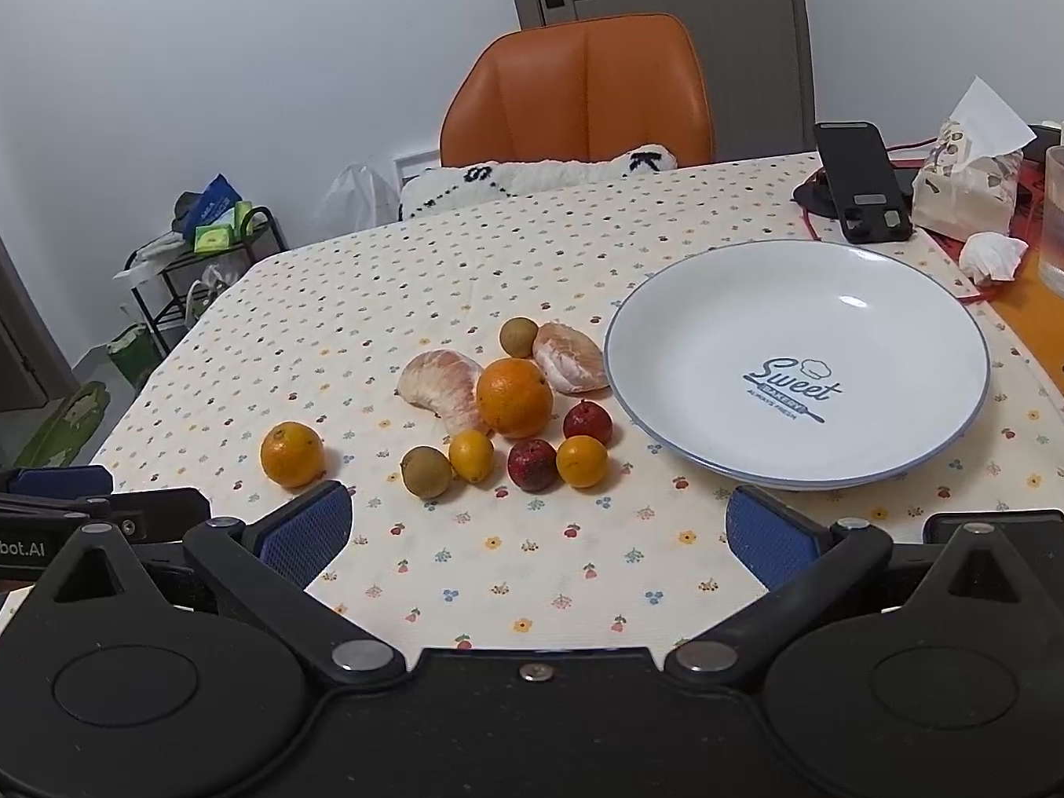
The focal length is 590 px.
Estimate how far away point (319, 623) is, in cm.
6.1
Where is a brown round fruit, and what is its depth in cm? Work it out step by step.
Position in the image: (425, 471)
Edge pixels: (405, 454), (445, 489)
Span in the image = sqrt((445 - 405)^2 + (489 - 454)^2) = 53 px
True span: about 2.7 cm
Distance from the camera = focal length * true span / span in the image = 590 * 2.7 / 53 = 30.1 cm
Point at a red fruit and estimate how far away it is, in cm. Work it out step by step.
Position in the image: (529, 464)
Edge pixels: (532, 438), (532, 492)
Span in the image = 492 - 438 = 54 px
True span: about 2.7 cm
Distance from the camera = focal length * true span / span in the image = 590 * 2.7 / 54 = 29.5 cm
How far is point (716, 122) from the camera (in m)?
1.714
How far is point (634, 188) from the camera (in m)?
0.593
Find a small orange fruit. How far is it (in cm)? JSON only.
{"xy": [294, 460], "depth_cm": 30.8}
